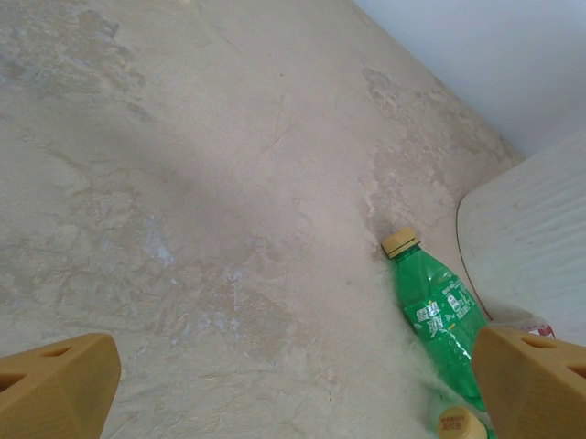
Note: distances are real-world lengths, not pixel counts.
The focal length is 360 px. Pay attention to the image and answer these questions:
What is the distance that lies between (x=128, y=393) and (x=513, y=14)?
0.653 m

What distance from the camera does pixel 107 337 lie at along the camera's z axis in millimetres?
92

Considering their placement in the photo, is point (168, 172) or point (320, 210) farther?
point (320, 210)

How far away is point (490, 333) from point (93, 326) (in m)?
0.186

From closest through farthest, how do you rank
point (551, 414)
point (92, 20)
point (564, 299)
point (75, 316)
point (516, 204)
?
1. point (551, 414)
2. point (75, 316)
3. point (92, 20)
4. point (564, 299)
5. point (516, 204)

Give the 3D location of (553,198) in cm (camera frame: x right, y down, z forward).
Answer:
(25.1, -1.8, 33.5)

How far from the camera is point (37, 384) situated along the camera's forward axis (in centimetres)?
6.9

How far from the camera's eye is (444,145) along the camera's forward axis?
501 mm

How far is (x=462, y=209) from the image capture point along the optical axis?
438 mm

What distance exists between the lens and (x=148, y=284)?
0.211m

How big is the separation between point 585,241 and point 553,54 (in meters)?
0.384

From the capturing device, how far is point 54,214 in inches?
7.80

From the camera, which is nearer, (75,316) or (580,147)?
(75,316)

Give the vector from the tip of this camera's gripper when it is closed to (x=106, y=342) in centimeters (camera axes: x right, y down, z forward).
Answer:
(-4.8, -0.2, -0.3)

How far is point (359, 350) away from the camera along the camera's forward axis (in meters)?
0.277

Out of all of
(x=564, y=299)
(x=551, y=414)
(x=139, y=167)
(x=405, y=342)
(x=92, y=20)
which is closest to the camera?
(x=551, y=414)

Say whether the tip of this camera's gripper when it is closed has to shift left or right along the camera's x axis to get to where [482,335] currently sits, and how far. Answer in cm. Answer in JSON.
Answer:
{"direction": "right", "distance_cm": 4.7}

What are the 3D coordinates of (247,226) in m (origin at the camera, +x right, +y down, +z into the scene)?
(-0.031, 0.007, 0.266)

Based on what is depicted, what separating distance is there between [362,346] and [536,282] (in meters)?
0.197

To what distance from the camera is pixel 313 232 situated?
30.0cm

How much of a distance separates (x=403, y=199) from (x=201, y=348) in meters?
0.270

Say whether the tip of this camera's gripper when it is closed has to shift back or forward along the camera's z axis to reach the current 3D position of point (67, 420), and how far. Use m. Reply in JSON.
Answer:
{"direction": "back", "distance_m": 0.017}

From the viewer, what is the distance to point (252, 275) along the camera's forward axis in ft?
0.826

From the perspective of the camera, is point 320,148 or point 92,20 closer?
point 92,20

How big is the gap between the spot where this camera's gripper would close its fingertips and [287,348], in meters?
0.161

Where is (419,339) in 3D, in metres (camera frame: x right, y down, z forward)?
(0.117, 0.110, 0.318)

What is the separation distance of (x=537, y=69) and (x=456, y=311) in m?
0.480
